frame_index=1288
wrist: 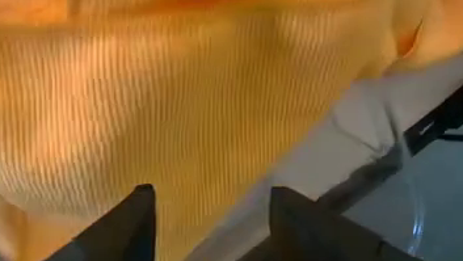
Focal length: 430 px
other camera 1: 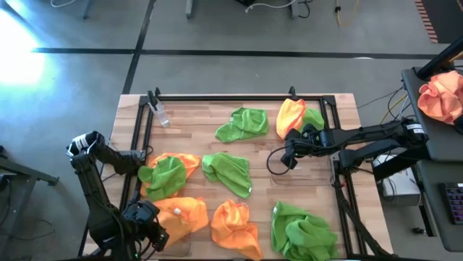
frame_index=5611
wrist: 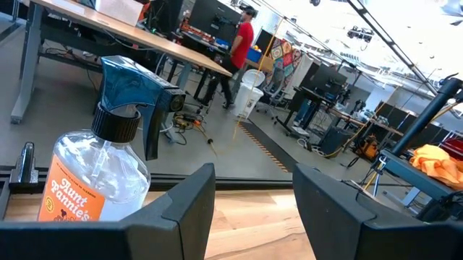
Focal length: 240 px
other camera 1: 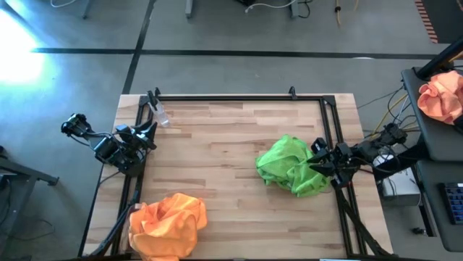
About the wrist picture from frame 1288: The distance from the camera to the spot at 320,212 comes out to 9.1 cm.
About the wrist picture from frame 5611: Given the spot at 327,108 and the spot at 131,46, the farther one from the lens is the spot at 327,108.
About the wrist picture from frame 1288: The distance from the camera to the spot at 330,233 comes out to 8.0 cm.
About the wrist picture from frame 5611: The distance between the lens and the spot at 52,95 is 218.3 cm.
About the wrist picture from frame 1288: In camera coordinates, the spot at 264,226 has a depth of 30.5 cm.
